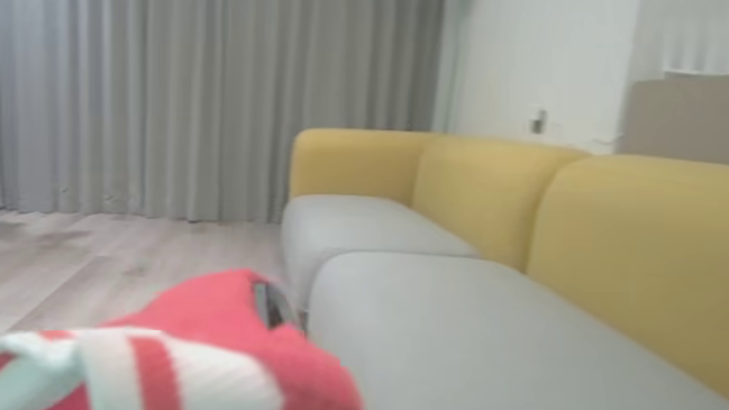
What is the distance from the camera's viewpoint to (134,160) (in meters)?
3.50

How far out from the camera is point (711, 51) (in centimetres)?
192.8

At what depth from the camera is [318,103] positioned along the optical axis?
12.119ft

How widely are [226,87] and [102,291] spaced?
1.90 meters

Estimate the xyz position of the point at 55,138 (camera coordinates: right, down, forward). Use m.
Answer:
(-2.036, -0.466, 3.369)

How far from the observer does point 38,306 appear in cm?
178.4

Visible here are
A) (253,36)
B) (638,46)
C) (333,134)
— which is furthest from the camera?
(253,36)

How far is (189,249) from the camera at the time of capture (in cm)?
278.6

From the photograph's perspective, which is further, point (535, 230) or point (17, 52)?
point (17, 52)

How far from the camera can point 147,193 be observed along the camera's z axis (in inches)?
139.21

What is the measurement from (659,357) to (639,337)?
0.463 feet

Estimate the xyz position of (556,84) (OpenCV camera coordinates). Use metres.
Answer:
(0.707, -0.449, 2.343)

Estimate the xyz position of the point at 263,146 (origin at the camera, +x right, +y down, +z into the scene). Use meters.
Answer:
(-0.668, -0.391, 3.658)

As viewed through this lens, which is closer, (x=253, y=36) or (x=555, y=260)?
(x=555, y=260)

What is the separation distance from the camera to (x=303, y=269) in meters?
1.81

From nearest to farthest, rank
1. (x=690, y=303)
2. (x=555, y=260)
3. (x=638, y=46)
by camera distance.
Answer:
(x=690, y=303), (x=555, y=260), (x=638, y=46)

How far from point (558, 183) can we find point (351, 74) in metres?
2.27

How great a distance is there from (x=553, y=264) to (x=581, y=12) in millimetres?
1089

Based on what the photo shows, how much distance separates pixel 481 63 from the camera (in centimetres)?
313.2

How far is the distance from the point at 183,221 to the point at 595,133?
2.39 metres

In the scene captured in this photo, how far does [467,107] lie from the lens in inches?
128.30

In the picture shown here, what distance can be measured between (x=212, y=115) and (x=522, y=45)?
1877mm
